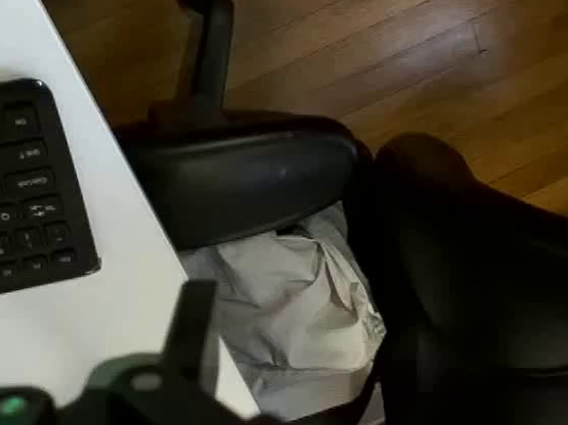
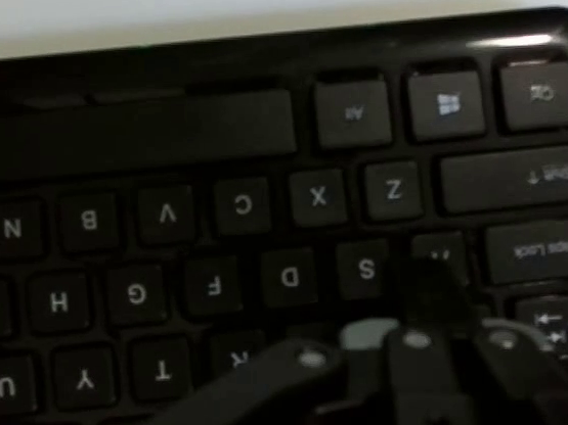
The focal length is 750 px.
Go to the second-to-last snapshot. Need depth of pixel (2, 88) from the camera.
Roughly 45.4 cm from the viewpoint.
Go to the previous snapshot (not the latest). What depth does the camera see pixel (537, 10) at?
Pixel (537, 10) sits about 131.0 cm away.
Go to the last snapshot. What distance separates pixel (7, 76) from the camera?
Around 19.0 cm.
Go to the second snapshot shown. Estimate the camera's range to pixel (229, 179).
Approximately 18.7 cm.
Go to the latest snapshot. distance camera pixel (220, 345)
The depth is 18.3 cm.
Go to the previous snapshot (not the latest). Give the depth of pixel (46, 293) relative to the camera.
52.6 cm or so.
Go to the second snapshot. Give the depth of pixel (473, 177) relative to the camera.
That's 18.9 cm.
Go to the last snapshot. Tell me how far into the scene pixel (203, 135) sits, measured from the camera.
Roughly 18.7 cm.
